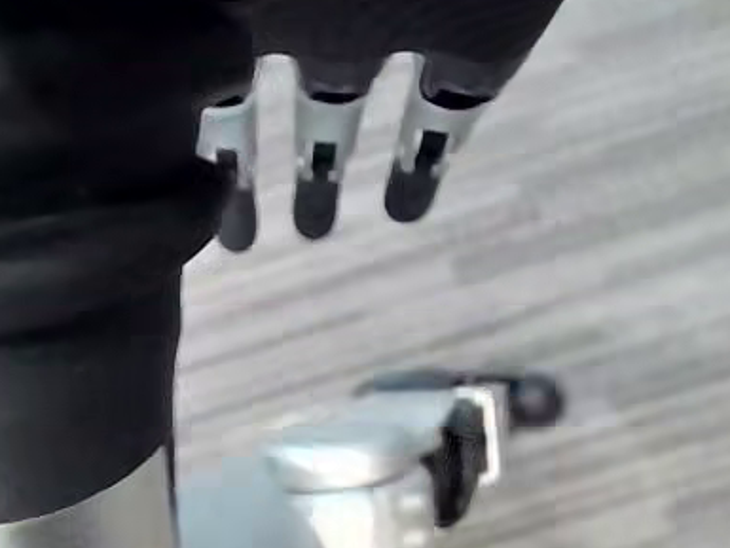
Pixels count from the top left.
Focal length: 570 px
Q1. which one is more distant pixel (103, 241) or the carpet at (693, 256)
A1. the carpet at (693, 256)

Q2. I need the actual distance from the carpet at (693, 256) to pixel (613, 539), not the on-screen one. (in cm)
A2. My estimate is 28.7 cm.

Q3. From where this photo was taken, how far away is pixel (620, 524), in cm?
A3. That's 54.9 cm.

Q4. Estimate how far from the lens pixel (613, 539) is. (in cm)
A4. Estimated at 54.5 cm.

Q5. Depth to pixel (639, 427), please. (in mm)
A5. I'd estimate 572 mm.

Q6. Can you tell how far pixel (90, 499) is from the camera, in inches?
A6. Its depth is about 4.4 in.

